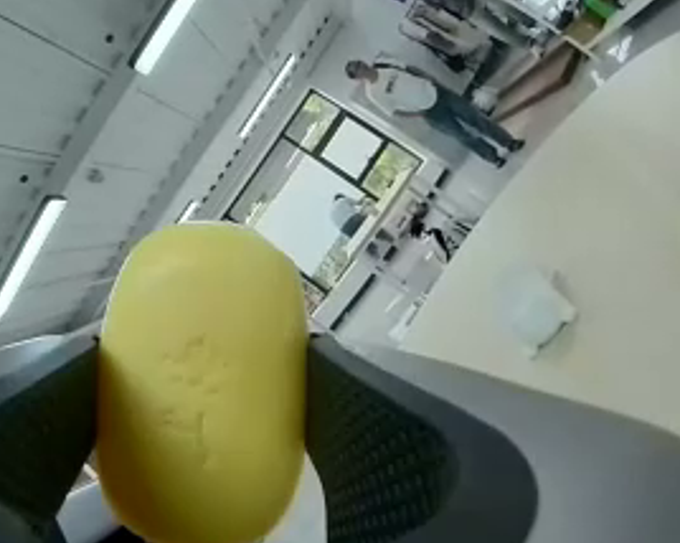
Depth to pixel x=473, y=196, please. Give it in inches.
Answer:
165.4 inches.
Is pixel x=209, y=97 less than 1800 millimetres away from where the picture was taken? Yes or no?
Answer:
No.
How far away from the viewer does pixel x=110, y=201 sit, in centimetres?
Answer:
324.6 centimetres.
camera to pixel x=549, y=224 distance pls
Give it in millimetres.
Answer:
790 millimetres.
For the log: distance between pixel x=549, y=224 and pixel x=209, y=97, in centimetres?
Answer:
377.8 centimetres.
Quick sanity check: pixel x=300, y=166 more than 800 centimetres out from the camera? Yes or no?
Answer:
No.
